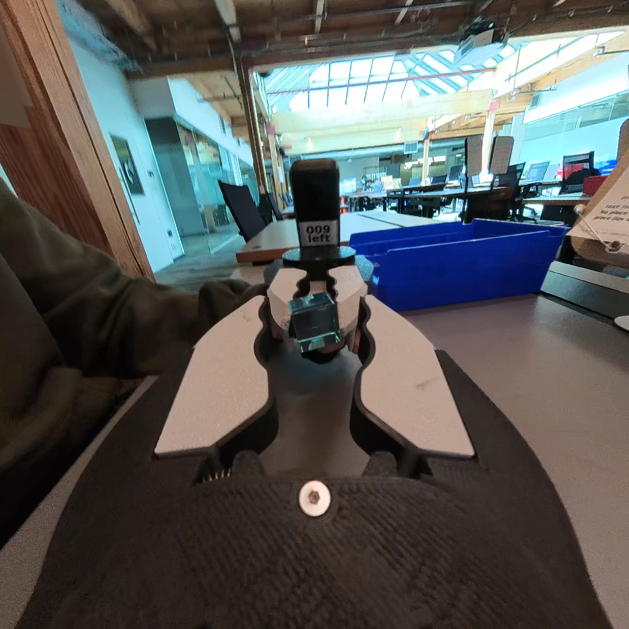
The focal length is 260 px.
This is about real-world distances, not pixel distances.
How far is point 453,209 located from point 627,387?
514.0 cm

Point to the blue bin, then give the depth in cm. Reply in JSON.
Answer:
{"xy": [459, 265], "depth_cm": 39.4}

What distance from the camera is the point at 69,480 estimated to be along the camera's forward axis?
7.99 inches

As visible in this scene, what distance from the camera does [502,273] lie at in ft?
1.347

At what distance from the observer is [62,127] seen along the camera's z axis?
62.6 centimetres

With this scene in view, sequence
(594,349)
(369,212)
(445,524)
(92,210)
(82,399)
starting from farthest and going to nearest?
(369,212), (92,210), (594,349), (82,399), (445,524)

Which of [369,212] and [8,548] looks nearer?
[8,548]

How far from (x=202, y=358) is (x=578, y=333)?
426 millimetres

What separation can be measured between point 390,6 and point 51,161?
5545 mm

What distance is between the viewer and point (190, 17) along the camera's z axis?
3.763m

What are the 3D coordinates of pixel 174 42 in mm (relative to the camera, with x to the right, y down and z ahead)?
(-2104, -4082, 3964)

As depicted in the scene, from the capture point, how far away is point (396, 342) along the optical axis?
95 mm

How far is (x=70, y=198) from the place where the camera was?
26.70 inches

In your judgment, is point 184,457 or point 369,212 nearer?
point 184,457

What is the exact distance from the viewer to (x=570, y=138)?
4624 mm

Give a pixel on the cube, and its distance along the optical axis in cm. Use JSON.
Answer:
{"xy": [314, 320], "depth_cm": 14.5}

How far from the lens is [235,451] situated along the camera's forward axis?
66 mm

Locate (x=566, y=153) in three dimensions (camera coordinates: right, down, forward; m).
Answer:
(4.387, -2.799, 4.587)

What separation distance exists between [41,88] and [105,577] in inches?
38.19
